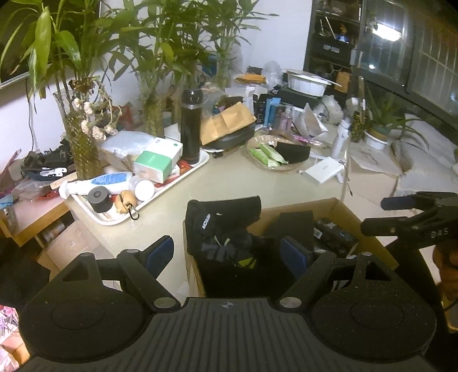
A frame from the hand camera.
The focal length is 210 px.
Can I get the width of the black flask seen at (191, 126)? Roughly 5.6 centimetres.
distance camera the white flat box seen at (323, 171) Roughly 65.0 centimetres.
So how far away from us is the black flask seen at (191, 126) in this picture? Roughly 58.2 centimetres.
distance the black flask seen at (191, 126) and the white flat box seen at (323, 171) Roughly 43.9 centimetres.
